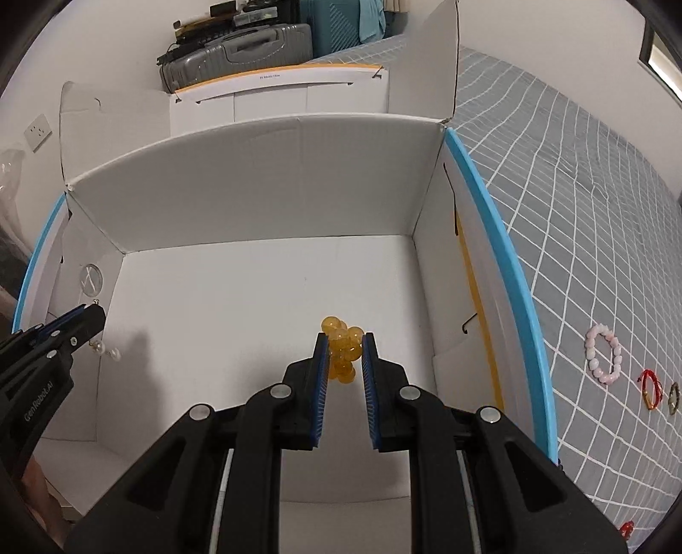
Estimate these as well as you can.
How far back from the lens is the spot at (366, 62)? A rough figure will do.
56 cm

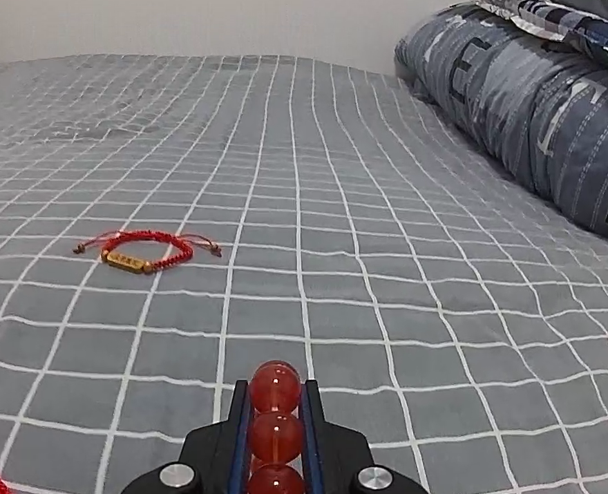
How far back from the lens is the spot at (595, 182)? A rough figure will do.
47 cm

